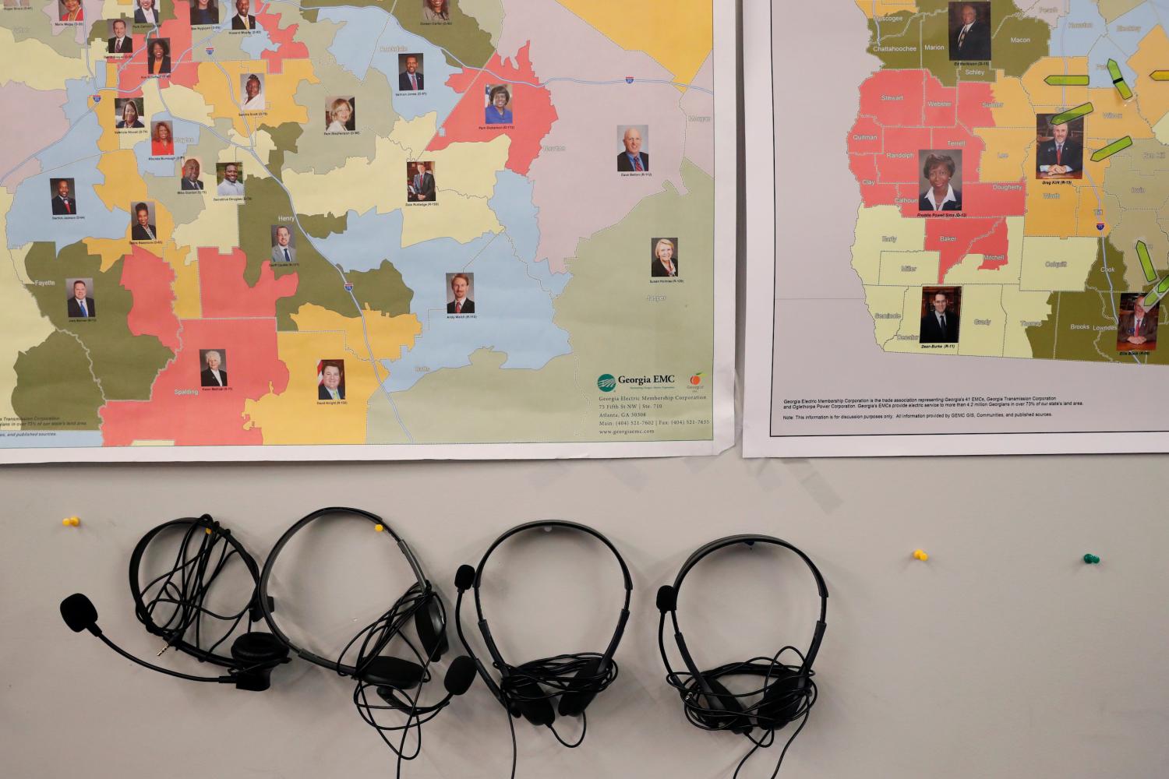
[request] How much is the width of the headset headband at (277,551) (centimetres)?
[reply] 14.4 centimeters
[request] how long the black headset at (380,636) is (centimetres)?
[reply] 21.1 centimeters
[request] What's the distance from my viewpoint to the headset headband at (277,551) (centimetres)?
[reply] 70.8 centimeters
